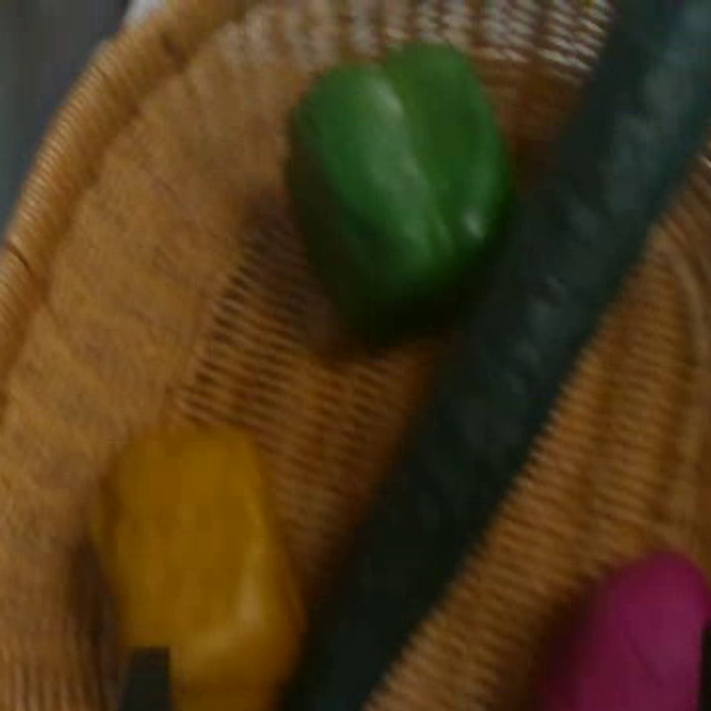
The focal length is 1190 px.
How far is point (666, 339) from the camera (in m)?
0.39
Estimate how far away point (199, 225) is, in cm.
43.3
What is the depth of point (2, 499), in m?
0.38
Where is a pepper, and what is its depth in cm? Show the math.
Position in the image: (398, 158)
Edge pixels: (361, 64), (446, 318)
Span in the image = √((446 − 361)² + (318 − 64)²) = 268 px
Actual span ≈ 8.4 cm
Distance from the camera = focal length × actual span ÷ span in the image = 1190 × 8.4 ÷ 268 = 37.3 cm
